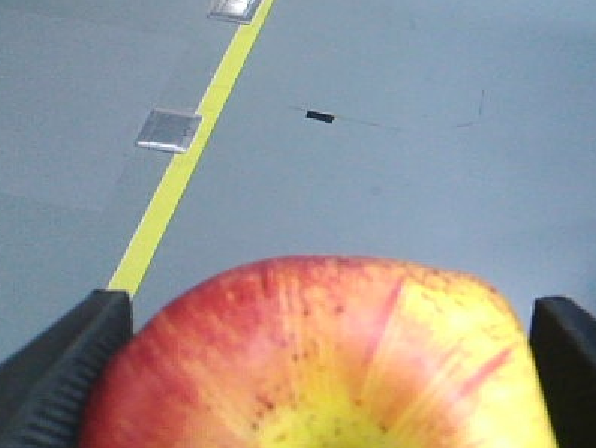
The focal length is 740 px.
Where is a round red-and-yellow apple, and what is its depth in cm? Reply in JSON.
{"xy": [312, 399], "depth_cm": 9.8}
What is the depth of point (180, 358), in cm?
10.0
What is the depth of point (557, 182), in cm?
154.1
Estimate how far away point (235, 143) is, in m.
1.62
